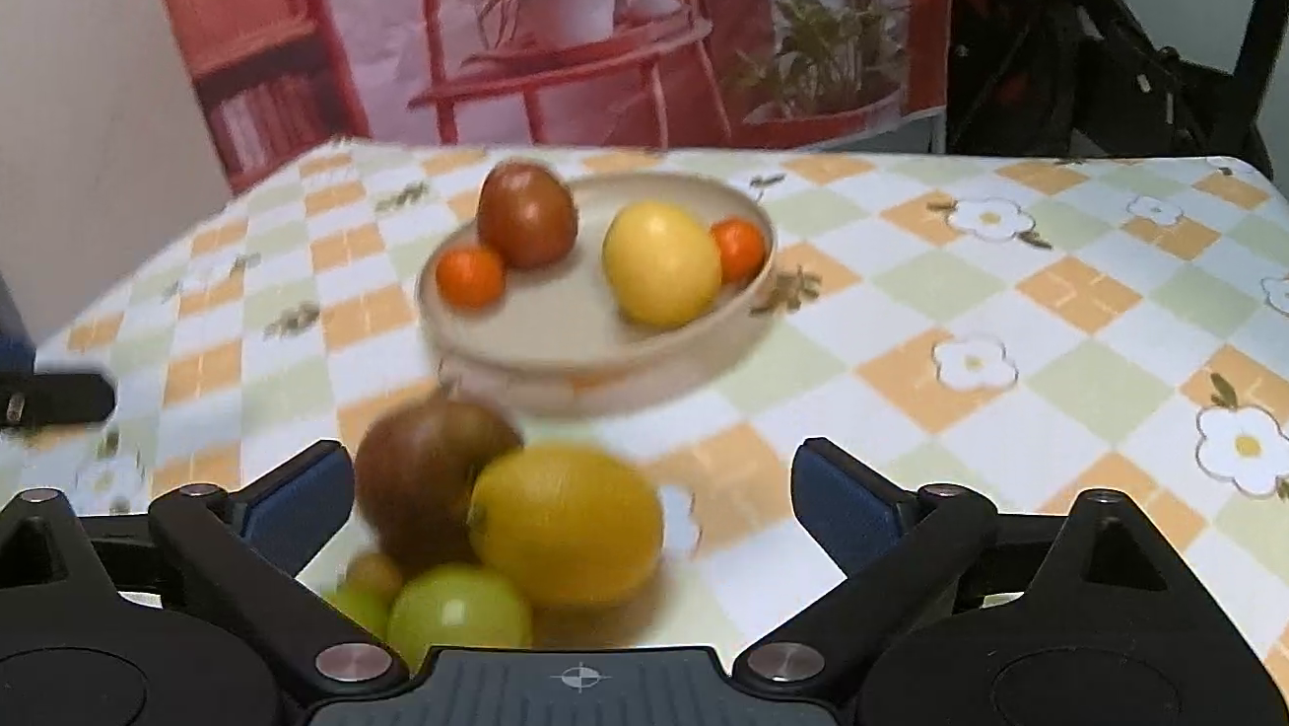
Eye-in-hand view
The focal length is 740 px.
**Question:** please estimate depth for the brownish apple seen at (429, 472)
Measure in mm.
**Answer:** 239mm

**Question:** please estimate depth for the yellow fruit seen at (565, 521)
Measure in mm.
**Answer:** 209mm

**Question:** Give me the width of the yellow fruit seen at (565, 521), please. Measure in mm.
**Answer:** 61mm

